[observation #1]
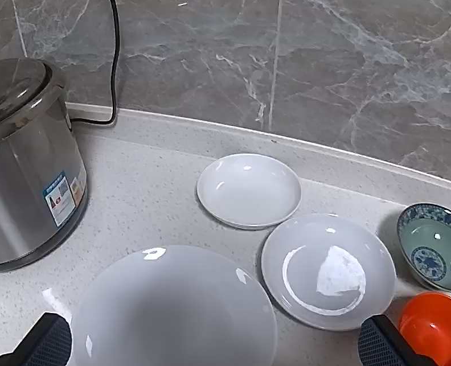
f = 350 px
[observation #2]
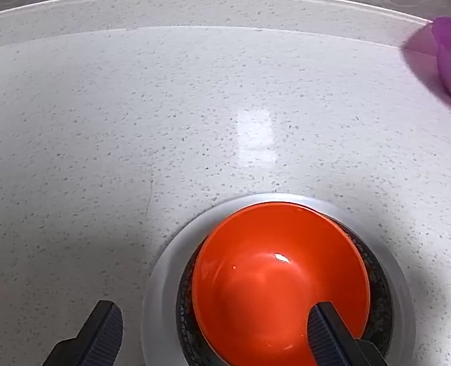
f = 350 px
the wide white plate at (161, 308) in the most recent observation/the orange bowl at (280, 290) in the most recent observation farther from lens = wide white plate
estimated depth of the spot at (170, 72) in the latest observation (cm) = 40.9
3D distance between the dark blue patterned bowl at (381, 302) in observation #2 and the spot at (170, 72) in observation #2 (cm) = 33.8
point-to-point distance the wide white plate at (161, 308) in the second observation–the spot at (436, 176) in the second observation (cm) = 32.8
